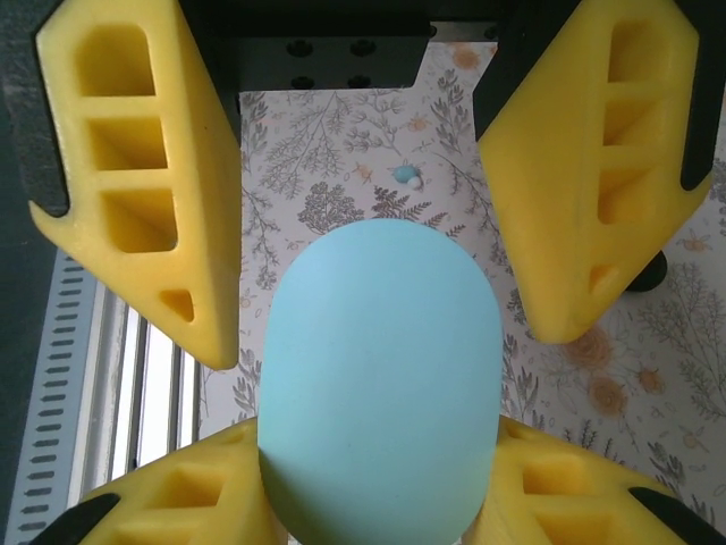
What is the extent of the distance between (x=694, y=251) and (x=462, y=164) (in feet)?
0.717

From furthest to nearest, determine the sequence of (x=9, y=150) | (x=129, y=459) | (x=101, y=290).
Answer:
(x=9, y=150)
(x=101, y=290)
(x=129, y=459)

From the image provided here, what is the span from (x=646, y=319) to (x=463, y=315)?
14.33 inches

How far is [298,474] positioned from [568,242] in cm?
6.1

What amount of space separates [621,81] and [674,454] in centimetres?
34.9

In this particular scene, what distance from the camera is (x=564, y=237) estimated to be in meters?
0.080

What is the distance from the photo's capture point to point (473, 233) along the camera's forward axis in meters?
0.395

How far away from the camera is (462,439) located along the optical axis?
70 millimetres

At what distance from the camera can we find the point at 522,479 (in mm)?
68

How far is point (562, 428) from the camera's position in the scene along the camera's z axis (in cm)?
33.1

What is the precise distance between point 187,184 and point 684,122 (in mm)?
84

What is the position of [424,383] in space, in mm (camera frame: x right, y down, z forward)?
(9, 18, 70)

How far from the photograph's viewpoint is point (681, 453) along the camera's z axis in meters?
0.324

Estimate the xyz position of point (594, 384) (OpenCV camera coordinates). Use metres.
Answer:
(0.179, 0.088, 0.343)

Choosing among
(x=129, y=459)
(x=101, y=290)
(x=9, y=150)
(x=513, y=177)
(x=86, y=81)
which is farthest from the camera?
(x=9, y=150)

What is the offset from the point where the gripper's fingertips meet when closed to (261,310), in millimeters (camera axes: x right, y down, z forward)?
(-89, -4, 277)

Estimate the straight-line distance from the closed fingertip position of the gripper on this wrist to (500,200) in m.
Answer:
0.062

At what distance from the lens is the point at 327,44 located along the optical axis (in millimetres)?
107

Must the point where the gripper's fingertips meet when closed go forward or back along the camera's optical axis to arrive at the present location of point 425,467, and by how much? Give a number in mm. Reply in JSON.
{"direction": "back", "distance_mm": 24}

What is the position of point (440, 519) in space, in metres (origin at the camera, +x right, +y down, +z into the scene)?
(0.012, 0.039, 0.070)

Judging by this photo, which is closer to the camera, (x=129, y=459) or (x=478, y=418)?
(x=478, y=418)

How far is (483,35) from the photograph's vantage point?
0.358 feet

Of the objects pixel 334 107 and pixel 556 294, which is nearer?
pixel 556 294

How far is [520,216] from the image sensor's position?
97 millimetres

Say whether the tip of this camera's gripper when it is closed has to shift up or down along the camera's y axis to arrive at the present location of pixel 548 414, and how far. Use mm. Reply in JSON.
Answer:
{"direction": "down", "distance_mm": 73}

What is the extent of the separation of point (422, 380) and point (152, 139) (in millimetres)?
59

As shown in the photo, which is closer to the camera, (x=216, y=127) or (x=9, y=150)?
(x=216, y=127)
